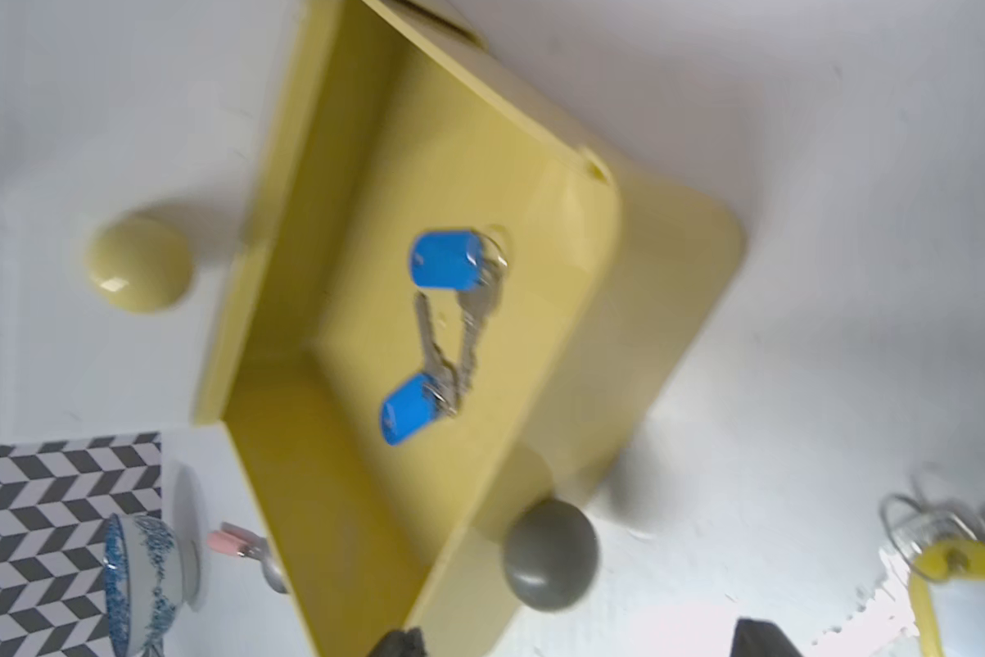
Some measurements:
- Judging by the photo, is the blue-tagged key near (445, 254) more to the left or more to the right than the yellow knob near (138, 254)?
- right
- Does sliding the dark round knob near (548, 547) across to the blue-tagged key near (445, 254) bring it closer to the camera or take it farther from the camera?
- farther
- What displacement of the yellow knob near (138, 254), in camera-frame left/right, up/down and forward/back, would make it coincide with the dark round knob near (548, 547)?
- 11.8 centimeters right, 7.0 centimeters down, 2.4 centimeters back
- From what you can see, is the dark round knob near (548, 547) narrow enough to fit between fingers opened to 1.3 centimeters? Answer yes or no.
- no
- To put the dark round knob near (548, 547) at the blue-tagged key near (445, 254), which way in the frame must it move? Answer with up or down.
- up
